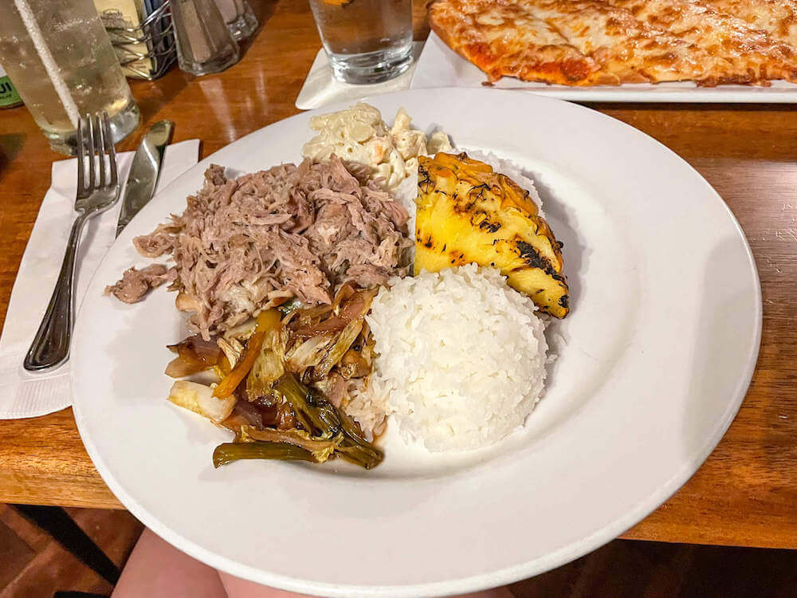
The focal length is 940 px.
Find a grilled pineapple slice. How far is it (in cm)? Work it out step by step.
Position in the image: (486, 229)
Endpoints: (418, 173), (567, 296)
Apparent size = sqrt((567 - 418)^2 + (296 - 173)^2) = 193 px
Real size: about 8.7 cm
Distance from the camera = focal length * real size / apparent size = 940 * 8.7 / 193 = 42.4 cm
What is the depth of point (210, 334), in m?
0.447
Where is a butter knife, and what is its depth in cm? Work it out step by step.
Position in the image: (144, 171)
Endpoints: (117, 236), (165, 120)
Apparent size = sqrt((165 - 117)^2 + (236 - 120)^2) = 126 px
Real size: about 7.4 cm
Distance from the camera = focal length * real size / apparent size = 940 * 7.4 / 126 = 55.2 cm
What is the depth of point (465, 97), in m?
0.525
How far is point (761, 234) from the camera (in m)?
0.454
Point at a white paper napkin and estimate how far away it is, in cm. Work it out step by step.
Position in the image: (343, 92)
Endpoints: (299, 92), (412, 72)
Apparent size = sqrt((412 - 299)^2 + (92 - 72)^2) = 115 px
Real size: about 7.4 cm
Distance from the camera = focal length * real size / apparent size = 940 * 7.4 / 115 = 60.5 cm
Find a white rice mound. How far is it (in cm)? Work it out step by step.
Position in the image: (457, 356)
Endpoints: (424, 272), (491, 442)
Apparent size = sqrt((491 - 424)^2 + (442 - 272)^2) = 183 px
Real size: about 7.9 cm
Distance from the camera = focal length * real size / apparent size = 940 * 7.9 / 183 = 40.6 cm
